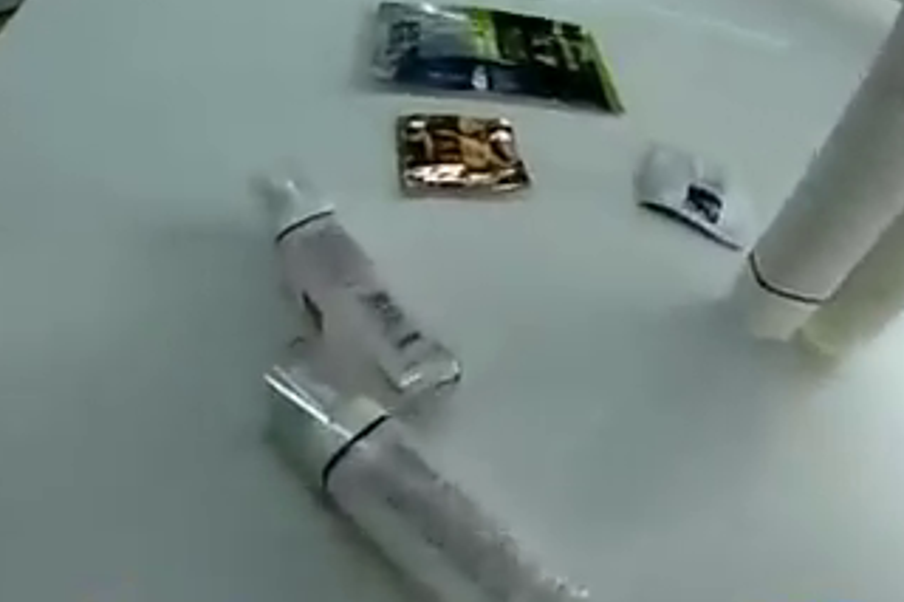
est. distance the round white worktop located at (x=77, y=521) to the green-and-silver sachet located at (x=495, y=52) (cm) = 34.5
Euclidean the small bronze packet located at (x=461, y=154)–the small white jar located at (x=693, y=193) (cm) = 12.8
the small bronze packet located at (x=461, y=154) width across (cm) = 6.2
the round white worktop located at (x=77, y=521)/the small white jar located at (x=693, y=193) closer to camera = round white worktop
